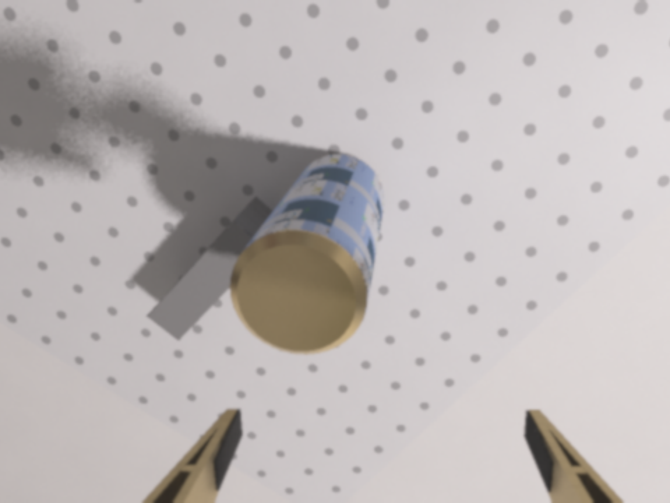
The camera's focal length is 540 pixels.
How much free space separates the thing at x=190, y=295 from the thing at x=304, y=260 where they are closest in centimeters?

1.2 cm

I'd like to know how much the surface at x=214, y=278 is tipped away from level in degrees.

0°

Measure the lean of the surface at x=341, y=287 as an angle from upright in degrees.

90°

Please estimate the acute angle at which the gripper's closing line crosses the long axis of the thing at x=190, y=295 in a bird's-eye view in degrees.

46°

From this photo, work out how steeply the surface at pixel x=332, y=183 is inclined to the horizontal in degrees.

90°

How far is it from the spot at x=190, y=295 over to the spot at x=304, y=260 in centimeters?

13.9 cm

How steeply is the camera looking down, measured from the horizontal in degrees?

66°

